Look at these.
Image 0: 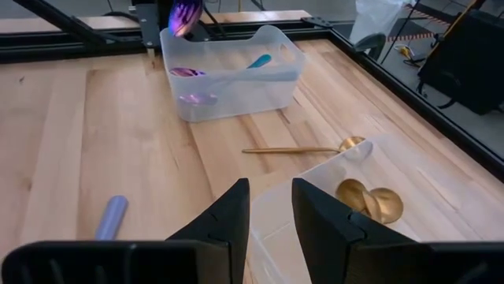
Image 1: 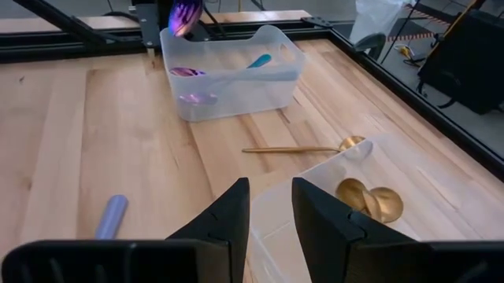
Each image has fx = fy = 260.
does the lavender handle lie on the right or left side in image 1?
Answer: Left
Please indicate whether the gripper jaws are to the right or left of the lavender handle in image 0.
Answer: Right
